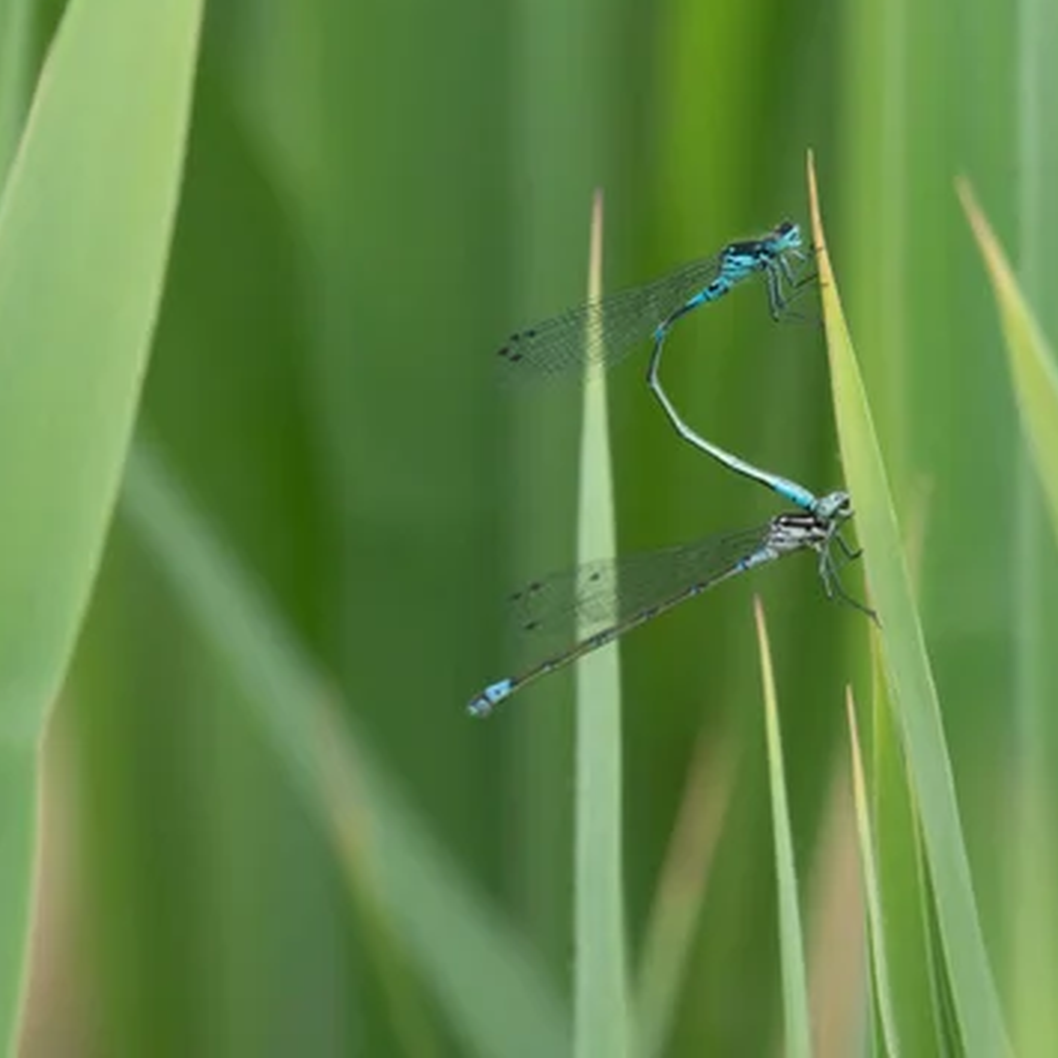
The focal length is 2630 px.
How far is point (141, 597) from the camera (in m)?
0.243
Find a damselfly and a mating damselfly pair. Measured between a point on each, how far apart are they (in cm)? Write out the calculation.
Damselfly: at (660, 588), depth ~ 22.2 cm
Mating damselfly pair: at (683, 567), depth ~ 22.3 cm
Difference in the image plane ~ 0.3 cm
Depth difference = 22.3 - 22.2 = 0.1 cm
Distance = sqrt(difference in the image plane**2 + depth difference**2) = sqrt(0.3**2 + 0.1**2) = 0.3 cm
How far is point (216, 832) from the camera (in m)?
0.239
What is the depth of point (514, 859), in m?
0.234
